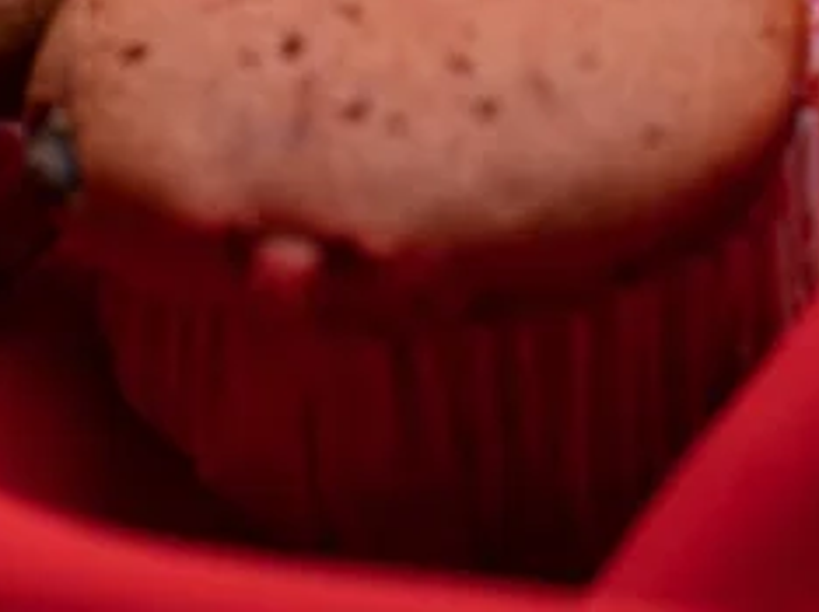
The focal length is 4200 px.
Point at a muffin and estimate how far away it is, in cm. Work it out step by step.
Position in the image: (442, 180)
Edges: (36, 159), (813, 201)
Size in pixels = sqrt((813 - 36)^2 + (201 - 159)^2) = 778 px
Physical size: about 6.4 cm
Depth = focal length * physical size / size in pixels = 4200 * 6.4 / 778 = 34.6 cm
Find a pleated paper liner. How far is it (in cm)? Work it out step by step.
Position in the image: (481, 393)
Edges: (194, 463), (817, 288)
Size in pixels = sqrt((817 - 194)^2 + (463 - 288)^2) = 647 px
Physical size: about 5.4 cm
Depth = focal length * physical size / size in pixels = 4200 * 5.4 / 647 = 35.1 cm
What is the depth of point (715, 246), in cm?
35.0
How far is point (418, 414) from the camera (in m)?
0.349
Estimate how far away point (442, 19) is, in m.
0.344
